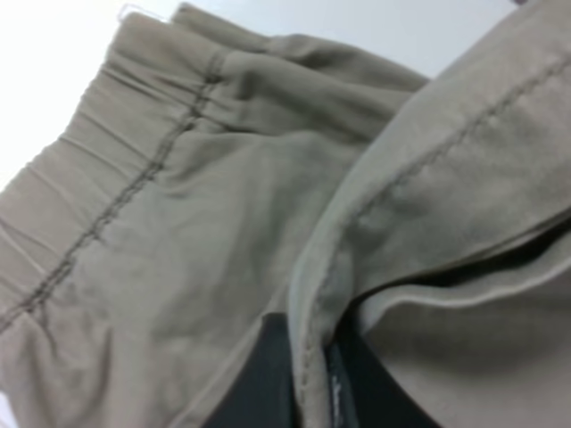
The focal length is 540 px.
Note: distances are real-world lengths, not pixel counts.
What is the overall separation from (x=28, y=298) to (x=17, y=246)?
0.85 inches

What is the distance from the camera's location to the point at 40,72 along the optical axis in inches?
9.40

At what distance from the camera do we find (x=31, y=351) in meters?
0.197

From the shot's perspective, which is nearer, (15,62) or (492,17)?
(15,62)

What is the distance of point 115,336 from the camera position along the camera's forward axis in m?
0.204

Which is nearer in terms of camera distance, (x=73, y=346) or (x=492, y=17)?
(x=73, y=346)

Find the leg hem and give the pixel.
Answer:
(428, 224)

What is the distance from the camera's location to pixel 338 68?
0.831ft

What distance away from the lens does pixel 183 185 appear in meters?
0.226

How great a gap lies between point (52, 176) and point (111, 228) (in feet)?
0.110

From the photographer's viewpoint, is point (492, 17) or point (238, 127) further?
point (492, 17)

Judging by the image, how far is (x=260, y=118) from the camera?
237 millimetres

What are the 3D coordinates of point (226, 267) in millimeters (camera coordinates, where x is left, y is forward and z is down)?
(24, 213, 21)

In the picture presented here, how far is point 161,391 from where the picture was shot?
0.649 feet

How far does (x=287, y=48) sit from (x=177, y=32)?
0.165ft

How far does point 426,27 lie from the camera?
0.271 meters

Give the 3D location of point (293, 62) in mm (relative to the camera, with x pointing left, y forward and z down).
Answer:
(-2, 243, -68)

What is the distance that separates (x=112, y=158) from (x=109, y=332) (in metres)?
0.071
